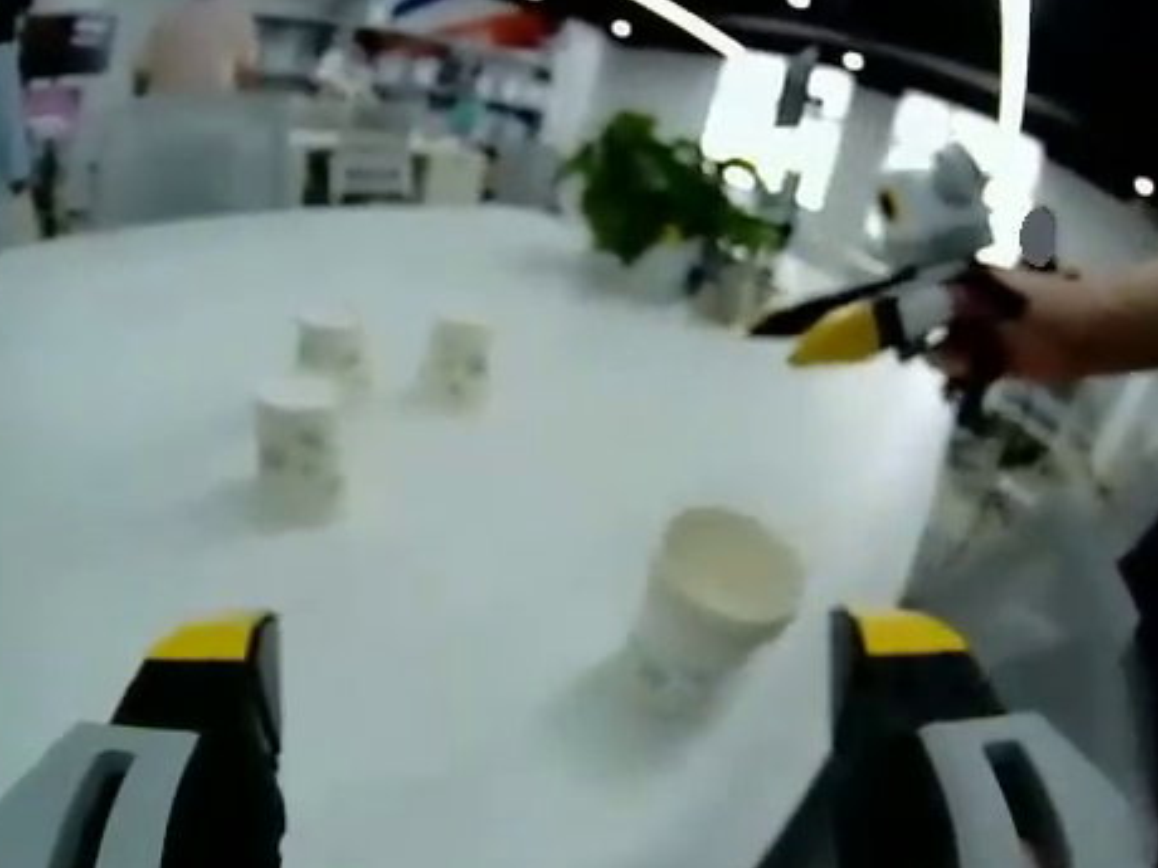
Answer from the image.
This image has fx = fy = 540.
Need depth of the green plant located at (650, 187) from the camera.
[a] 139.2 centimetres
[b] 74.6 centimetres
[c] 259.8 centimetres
b

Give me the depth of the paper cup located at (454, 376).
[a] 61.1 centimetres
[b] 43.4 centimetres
b

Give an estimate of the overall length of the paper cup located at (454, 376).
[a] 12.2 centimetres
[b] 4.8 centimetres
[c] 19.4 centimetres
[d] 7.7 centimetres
d

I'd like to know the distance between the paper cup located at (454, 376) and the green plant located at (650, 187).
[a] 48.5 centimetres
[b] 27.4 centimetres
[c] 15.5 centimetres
a

